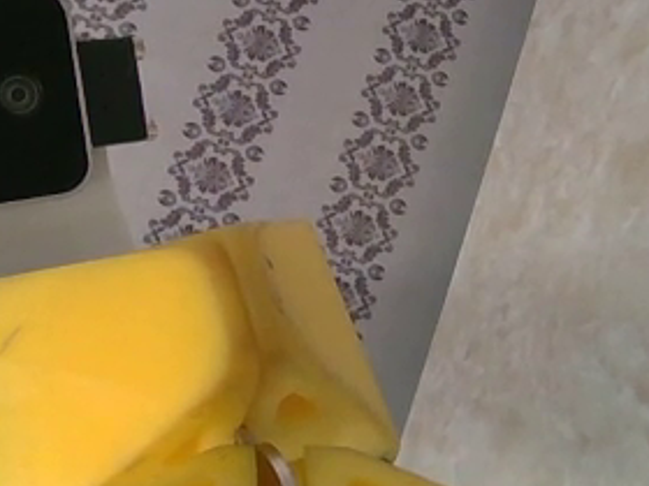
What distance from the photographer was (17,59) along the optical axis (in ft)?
0.569

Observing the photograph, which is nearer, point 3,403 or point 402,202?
point 3,403

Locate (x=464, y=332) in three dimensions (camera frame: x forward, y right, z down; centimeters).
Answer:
(68.4, 10.2, 6.4)

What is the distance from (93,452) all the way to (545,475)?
1.519ft

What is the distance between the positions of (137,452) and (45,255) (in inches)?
3.68

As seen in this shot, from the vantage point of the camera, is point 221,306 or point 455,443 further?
point 455,443

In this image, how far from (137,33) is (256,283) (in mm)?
681

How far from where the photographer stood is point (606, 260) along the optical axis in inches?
20.93

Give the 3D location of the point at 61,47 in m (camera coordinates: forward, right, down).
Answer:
(0.177, -0.053, -0.039)

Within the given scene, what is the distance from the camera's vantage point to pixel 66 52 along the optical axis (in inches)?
6.99

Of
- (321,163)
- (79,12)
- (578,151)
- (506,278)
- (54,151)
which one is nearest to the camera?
(54,151)

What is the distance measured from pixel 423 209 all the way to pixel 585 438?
33.4 centimetres

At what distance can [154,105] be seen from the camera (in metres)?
0.742

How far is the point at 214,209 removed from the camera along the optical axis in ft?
2.482

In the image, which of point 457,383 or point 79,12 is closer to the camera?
point 457,383

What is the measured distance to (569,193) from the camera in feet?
1.964

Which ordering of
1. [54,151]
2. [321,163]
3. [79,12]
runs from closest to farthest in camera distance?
[54,151]
[79,12]
[321,163]

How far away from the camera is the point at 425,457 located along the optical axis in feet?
2.221

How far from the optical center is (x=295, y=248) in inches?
4.37

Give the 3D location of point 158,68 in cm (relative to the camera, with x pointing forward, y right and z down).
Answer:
(74.2, -13.8, -14.5)

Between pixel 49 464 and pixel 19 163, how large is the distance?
0.306 feet

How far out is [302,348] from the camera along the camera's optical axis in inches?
3.84

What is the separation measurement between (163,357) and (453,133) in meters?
0.731
